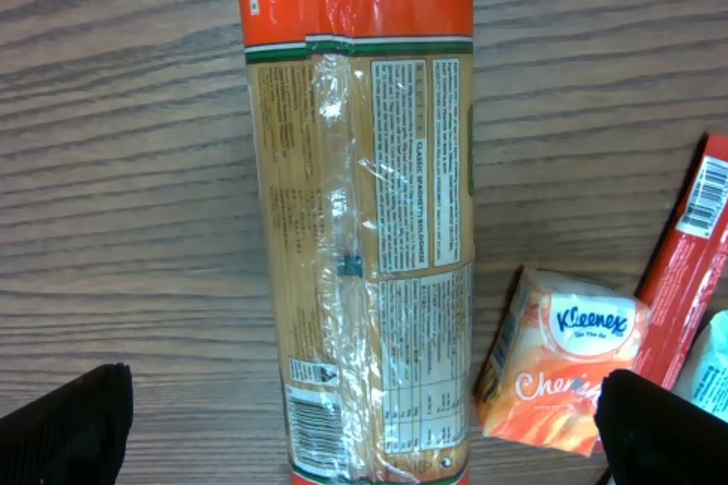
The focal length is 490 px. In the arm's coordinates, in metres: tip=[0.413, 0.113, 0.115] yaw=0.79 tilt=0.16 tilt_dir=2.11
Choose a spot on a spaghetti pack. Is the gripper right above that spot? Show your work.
Spaghetti pack: pixel (366, 217)
Spot straight below the gripper: (360, 248)
Error right in the picture ≈ 0.002 m
Error up in the picture ≈ 0.012 m
Picture right, in the arm's axes = (cos(yaw), sin(yaw)) = (cos(0.79), sin(0.79)) = (0.704, 0.710)
Picture up, in the arm's axes = (-sin(yaw), cos(yaw)) = (-0.710, 0.704)
Move = error right · picture right + error up · picture up = 0.002 · (0.704, 0.710) + 0.012 · (-0.710, 0.704) = (-0.007, 0.010) m
Goal = tip + move = (0.413, 0.113) + (-0.007, 0.010) = (0.406, 0.123) m
Length of the move = √((-0.007)² + 0.010²) = 0.012 m
Lined up (within 0.02 m)? 0.012 < 0.02, so yes
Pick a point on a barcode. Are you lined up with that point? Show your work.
Barcode: pixel (316, 412)
Spot straight below the gripper: (360, 248)
Error right in the picture ≈ -0.018 m
Error up in the picture ≈ -0.074 m
Picture right, in the arm's axes = (cos(yaw), sin(yaw)) = (cos(0.79), sin(0.79)) = (0.704, 0.710)
Picture up, in the arm's axes = (-sin(yaw), cos(yaw)) = (-0.710, 0.704)
Move = error right · picture right + error up · picture up = -0.018 · (0.704, 0.710) + (-0.074) · (-0.710, 0.704) = (0.040, -0.065) m
Goal = tip + move = (0.413, 0.113) + (0.040, -0.065) = (0.453, 0.048) m
Length of the move = √(0.040² + (-0.065)²) = 0.076 m
Lined up (within 0.02 m)? 0.076 ≥ 0.02, so no
